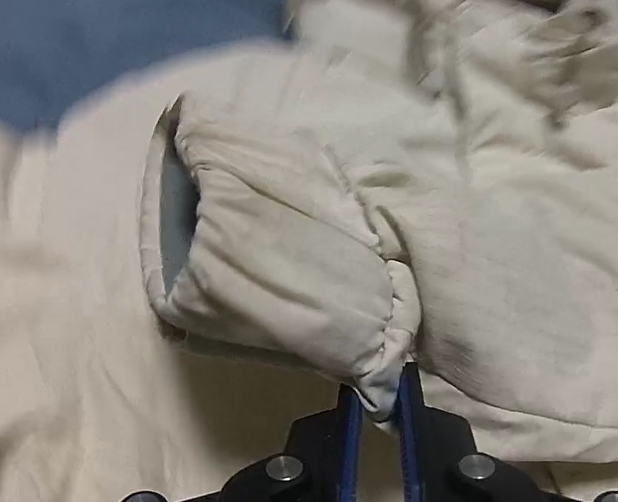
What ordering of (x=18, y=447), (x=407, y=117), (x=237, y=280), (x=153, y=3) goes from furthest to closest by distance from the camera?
(x=153, y=3), (x=407, y=117), (x=18, y=447), (x=237, y=280)

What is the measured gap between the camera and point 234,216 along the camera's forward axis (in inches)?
4.37

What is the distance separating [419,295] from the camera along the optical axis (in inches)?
4.76

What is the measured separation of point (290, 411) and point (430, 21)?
0.780 ft

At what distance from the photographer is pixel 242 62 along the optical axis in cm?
26.9

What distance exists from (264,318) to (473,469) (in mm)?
57

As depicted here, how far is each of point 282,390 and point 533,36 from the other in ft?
0.855

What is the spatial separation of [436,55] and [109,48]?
235 millimetres

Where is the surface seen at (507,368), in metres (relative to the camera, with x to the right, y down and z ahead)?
(0.058, 0.035, 0.123)

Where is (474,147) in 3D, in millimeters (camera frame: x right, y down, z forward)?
(97, -62, 253)

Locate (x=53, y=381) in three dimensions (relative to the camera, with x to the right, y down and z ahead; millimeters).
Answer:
(-100, 48, 151)

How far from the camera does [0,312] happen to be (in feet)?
0.522

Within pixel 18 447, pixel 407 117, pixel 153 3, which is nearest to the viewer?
pixel 18 447

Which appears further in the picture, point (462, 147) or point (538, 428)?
point (462, 147)

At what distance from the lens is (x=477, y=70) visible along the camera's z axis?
0.258 m

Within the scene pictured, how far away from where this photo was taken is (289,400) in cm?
16.8

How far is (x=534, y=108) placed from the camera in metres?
0.264

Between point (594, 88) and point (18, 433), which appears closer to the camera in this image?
point (18, 433)

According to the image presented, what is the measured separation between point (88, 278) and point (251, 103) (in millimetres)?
132

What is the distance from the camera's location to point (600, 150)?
9.91 inches

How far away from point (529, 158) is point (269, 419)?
213mm

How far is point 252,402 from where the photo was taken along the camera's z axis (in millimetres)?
167
